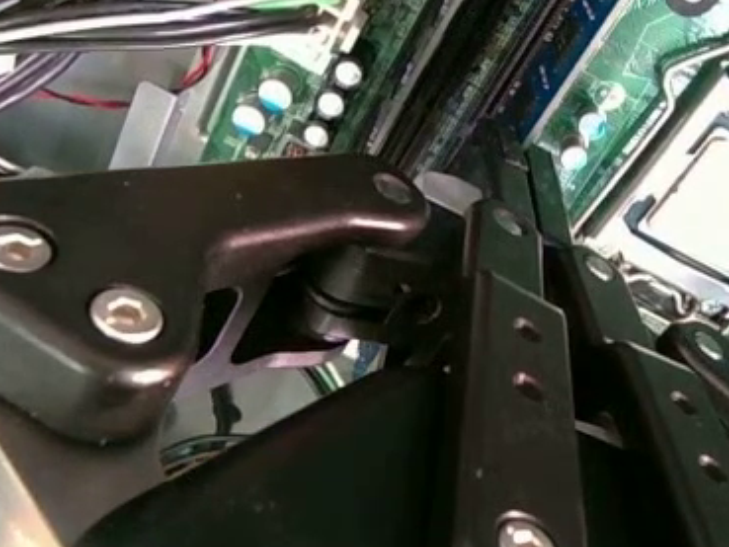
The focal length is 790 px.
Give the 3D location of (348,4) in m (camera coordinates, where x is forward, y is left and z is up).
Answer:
(0.152, 0.003, 0.053)

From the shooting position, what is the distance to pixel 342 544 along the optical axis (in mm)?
68

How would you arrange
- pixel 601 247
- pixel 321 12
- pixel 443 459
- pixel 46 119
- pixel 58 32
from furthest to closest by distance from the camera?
pixel 46 119, pixel 601 247, pixel 321 12, pixel 58 32, pixel 443 459

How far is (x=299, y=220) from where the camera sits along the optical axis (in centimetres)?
10.2

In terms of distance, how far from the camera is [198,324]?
80 millimetres

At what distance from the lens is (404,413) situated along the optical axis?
0.278 feet

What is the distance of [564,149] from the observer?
18.1 cm

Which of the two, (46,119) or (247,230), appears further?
(46,119)

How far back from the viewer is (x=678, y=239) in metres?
0.188

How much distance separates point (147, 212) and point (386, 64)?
98 millimetres

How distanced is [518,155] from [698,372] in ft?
0.199

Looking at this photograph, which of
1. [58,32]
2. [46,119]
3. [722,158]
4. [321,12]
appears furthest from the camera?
[46,119]

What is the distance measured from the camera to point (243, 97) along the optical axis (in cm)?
19.0

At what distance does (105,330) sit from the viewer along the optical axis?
0.074 m

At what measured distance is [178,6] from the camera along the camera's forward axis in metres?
0.134

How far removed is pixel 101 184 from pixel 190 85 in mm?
120

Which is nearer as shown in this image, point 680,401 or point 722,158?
point 680,401

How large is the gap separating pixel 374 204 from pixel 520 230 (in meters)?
0.025

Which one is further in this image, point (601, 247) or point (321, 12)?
point (601, 247)

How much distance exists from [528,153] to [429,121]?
0.031 metres

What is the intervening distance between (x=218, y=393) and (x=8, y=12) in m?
0.159

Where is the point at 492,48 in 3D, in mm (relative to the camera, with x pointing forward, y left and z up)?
(170, -28, 50)

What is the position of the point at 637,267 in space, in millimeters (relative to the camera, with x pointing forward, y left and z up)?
(196, -70, 1)
